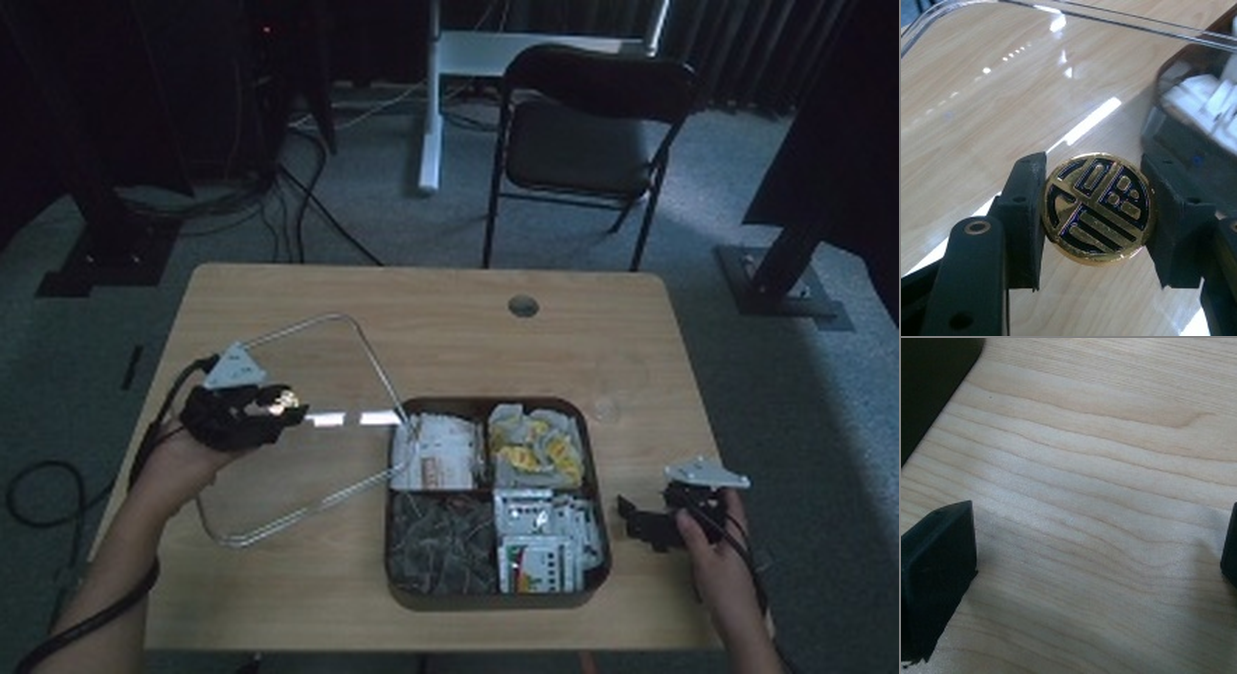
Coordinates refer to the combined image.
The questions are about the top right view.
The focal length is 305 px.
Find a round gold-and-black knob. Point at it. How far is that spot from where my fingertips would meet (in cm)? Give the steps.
Where the fingertips would meet: at (1090, 188), depth ≈ 11.4 cm
Round gold-and-black knob: at (1099, 208), depth ≈ 9.0 cm
Ahead = object depth − fingertip depth = 9.0 − 11.4 = -2.4 cm
Right of the fingertips ≈ 0.1 cm
Down from the fingertips ≈ 0.4 cm
Straight-line distance = √(ahead² + right² + down²) = √((-2.4)² + 0.1² + 0.4²) = 2.4 cm
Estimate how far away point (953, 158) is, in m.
0.266
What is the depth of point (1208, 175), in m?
0.214
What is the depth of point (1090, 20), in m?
0.372
